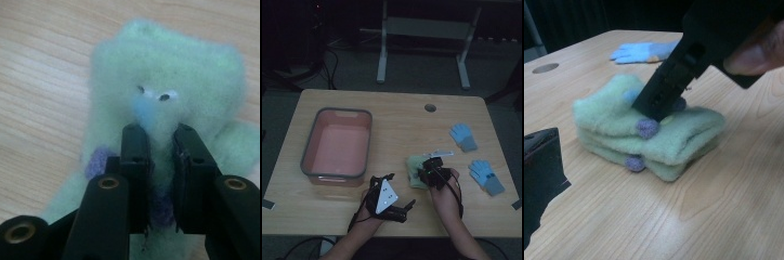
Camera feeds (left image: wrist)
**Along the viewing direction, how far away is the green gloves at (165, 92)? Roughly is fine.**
~3 in

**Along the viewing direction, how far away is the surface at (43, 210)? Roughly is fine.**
~5 in

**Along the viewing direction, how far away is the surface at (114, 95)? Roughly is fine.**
~4 in

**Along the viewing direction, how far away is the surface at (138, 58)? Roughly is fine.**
~4 in

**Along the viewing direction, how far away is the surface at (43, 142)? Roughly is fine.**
~6 in

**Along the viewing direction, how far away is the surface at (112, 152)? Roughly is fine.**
~4 in

